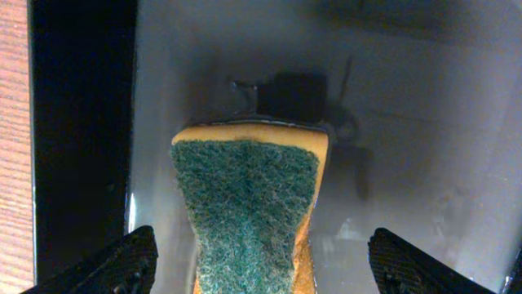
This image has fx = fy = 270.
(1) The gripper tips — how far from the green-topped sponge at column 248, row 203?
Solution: 1.7 cm
